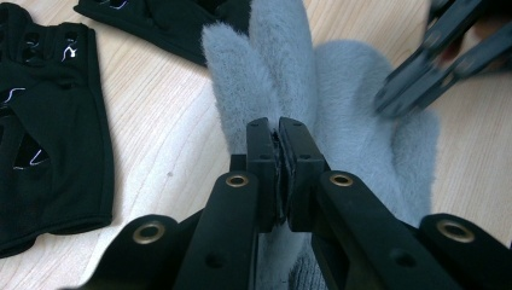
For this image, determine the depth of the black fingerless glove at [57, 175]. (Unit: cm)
18 centimetres
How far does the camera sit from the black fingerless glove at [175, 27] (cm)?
23 centimetres
